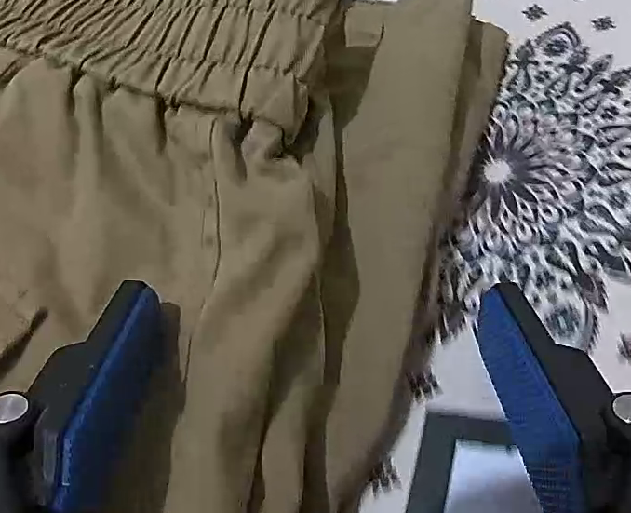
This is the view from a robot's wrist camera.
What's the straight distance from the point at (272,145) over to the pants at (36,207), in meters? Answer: Looks like 0.060 meters.
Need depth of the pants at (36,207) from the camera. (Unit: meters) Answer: It's 0.129 meters away.
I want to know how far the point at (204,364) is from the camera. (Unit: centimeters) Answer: It's roughly 10.6 centimeters from the lens.
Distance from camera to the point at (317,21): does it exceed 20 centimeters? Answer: nope
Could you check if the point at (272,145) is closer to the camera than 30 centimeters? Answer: yep
